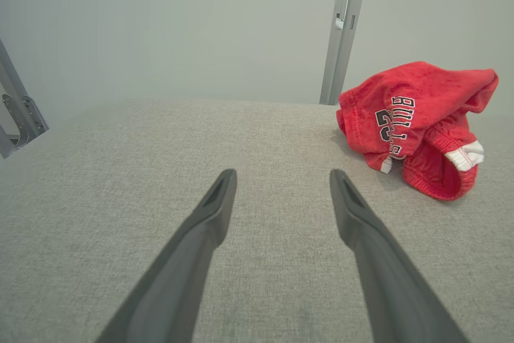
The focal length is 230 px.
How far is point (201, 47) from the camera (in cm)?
67.2
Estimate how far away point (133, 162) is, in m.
0.267
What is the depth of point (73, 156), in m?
0.277
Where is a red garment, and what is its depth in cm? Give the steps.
Position in the image: (401, 115)
Edge pixels: (403, 170), (424, 61)
Span in the image = √((424 - 403)² + (170 - 61)²) = 111 px
Real span ≈ 11.3 cm
Distance from the camera = focal length · real span / span in the image = 230 · 11.3 / 111 = 23.4 cm
